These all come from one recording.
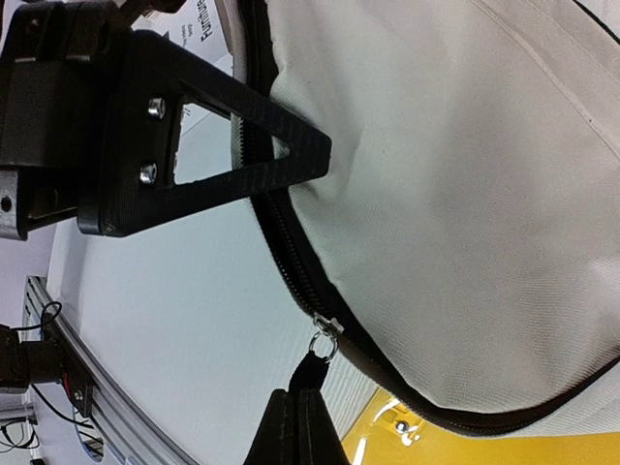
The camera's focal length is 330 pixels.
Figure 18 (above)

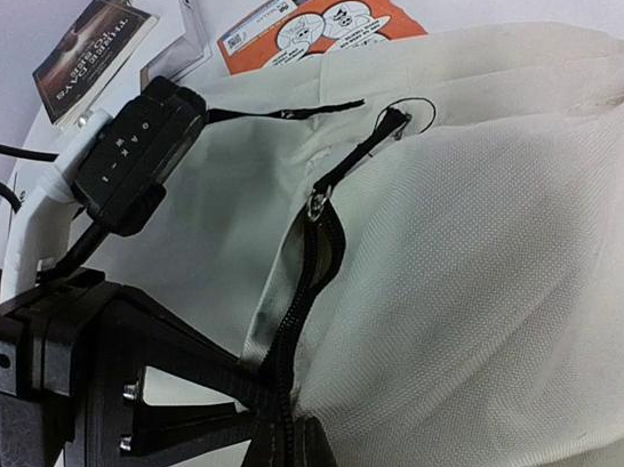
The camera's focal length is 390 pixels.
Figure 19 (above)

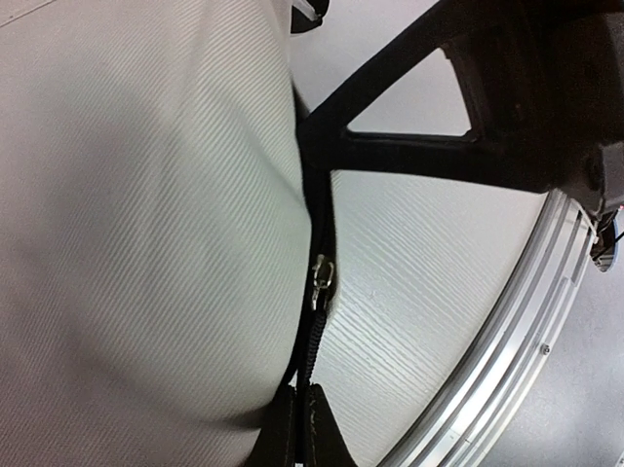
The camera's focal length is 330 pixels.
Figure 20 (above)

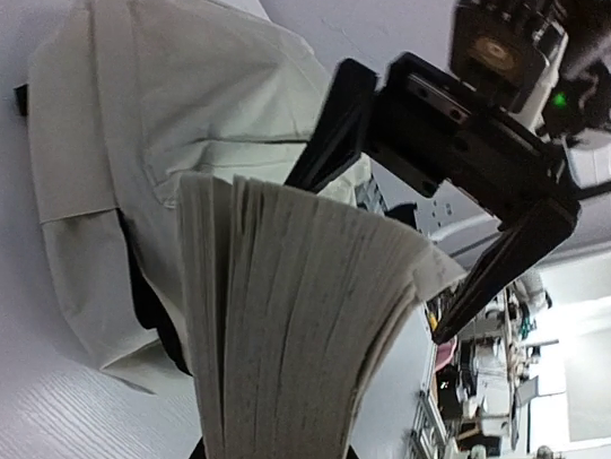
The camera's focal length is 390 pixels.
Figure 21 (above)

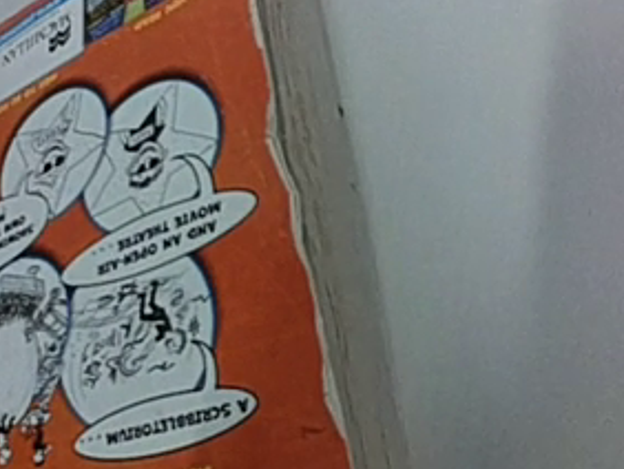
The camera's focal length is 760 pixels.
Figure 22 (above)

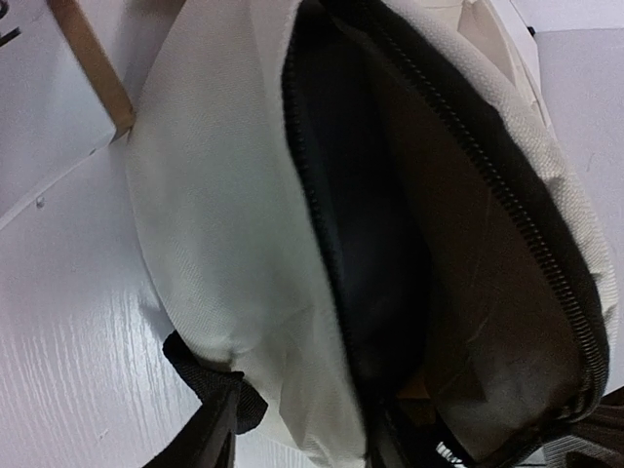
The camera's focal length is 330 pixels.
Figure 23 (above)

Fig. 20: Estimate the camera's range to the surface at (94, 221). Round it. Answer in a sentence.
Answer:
The depth of the surface at (94, 221) is 3in.
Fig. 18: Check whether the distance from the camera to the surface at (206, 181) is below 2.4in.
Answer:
no
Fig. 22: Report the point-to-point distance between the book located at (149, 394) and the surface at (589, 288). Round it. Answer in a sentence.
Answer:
The surface at (589, 288) lies at a distance from the book located at (149, 394) of about 3in.
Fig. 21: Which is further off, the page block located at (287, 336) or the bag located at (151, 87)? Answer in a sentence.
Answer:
From the camera's viewpoint, the farther of the page block located at (287, 336) and the bag located at (151, 87) is the bag.
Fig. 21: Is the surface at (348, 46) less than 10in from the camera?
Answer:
no
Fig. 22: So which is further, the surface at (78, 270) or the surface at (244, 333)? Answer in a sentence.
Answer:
Of the surface at (78, 270) and the surface at (244, 333), the one with the larger depth is the surface at (78, 270).
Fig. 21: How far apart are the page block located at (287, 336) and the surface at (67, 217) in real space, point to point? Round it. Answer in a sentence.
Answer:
Measured in 3D, the distance from the page block located at (287, 336) to the surface at (67, 217) is 10in.
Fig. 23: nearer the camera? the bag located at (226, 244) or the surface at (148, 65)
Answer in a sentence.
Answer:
Of the bag located at (226, 244) and the surface at (148, 65), the shallower in depth is the bag located at (226, 244).
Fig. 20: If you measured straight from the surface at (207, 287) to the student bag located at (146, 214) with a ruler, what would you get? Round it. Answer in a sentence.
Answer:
Going straight from the surface at (207, 287) to the student bag located at (146, 214) covers 1in.
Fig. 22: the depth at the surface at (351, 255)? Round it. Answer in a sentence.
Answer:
The surface at (351, 255) appears at a camera distance of 6in.
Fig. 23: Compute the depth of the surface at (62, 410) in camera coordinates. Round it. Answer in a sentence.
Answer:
The z-distance from the camera to the surface at (62, 410) is 4in.
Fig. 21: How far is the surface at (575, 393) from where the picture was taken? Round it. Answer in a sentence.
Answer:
The estimated depth of the surface at (575, 393) from the camera is 137in.
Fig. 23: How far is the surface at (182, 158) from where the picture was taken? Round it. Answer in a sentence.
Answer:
The z-distance from the camera to the surface at (182, 158) is 4in.
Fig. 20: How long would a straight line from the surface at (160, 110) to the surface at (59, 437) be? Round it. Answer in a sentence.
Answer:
Between the surface at (160, 110) and the surface at (59, 437), the distance is 4in.
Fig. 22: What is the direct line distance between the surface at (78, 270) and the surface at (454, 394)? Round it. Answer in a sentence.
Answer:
distance from the surface at (78, 270) to the surface at (454, 394) is roughly 3in
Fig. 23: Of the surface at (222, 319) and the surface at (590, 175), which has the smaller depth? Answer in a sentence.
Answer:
Of the surface at (590, 175) and the surface at (222, 319), the one nearer the lens is the surface at (222, 319).
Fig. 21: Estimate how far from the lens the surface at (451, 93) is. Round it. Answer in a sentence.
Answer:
The distance between the camera and the surface at (451, 93) comes out to 7in.
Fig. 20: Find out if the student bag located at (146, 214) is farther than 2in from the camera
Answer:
yes
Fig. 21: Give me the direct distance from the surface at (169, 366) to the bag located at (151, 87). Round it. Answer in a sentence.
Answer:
Measured point to point, the surface at (169, 366) and the bag located at (151, 87) are 9in apart.
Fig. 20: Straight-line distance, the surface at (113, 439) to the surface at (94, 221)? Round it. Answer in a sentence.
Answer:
From the surface at (113, 439) to the surface at (94, 221) it is 3in.
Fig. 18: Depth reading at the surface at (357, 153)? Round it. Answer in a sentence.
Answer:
The distance between the lens and the surface at (357, 153) is 7in.
